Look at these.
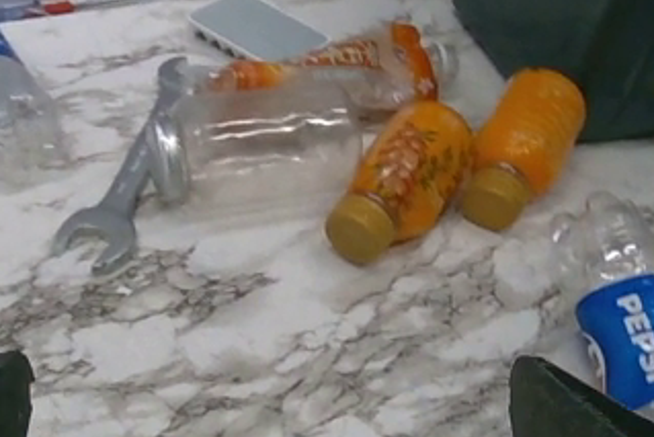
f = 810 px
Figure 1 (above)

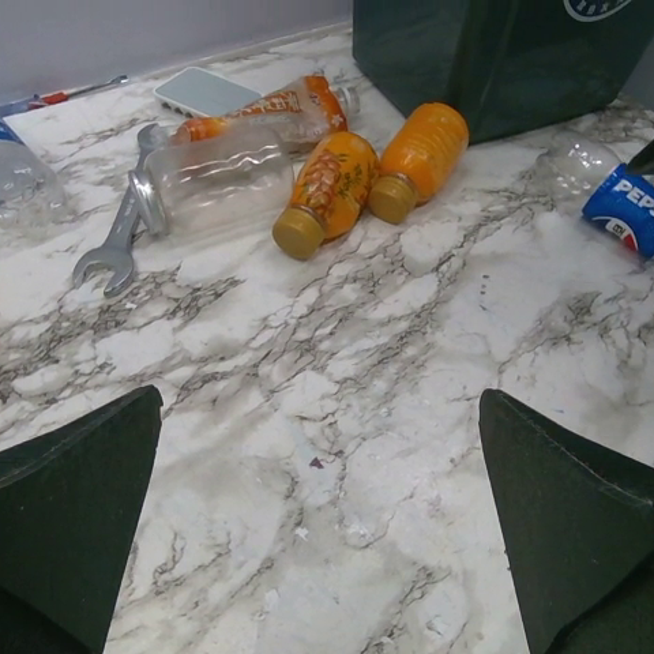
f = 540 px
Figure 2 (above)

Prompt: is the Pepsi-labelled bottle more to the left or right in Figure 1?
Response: Left.

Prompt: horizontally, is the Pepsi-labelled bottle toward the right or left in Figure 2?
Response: Left.

